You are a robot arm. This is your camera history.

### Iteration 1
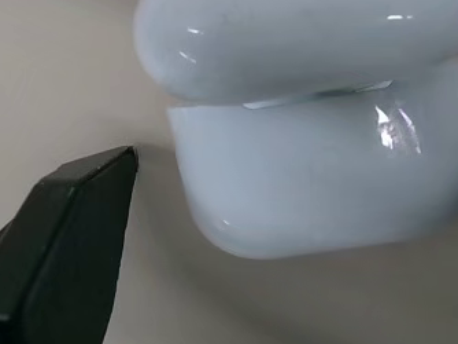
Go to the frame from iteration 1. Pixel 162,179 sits 4.1 inches from the camera.

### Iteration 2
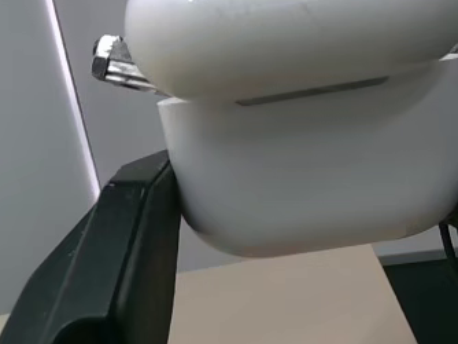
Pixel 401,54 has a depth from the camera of 2.8 inches.
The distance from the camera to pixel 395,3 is 2.7 inches.

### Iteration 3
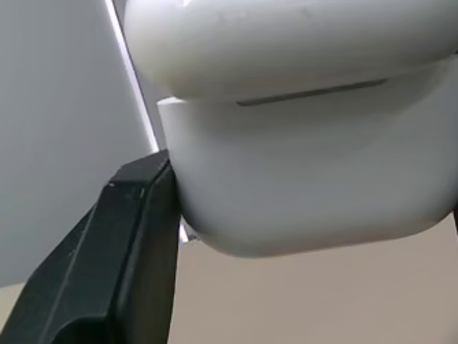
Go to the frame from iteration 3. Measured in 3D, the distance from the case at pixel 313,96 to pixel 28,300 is 1.9 inches.
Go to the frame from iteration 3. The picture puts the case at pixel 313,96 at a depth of 3.2 inches.
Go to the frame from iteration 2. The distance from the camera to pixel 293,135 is 3.3 inches.
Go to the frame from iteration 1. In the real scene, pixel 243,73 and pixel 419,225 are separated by 1.6 inches, point to point.
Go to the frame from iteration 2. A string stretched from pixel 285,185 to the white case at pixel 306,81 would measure 0.7 inches.
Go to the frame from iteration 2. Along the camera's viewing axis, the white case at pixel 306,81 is 3.0 inches out.
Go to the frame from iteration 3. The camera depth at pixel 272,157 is 3.3 inches.
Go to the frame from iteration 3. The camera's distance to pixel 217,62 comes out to 2.8 inches.
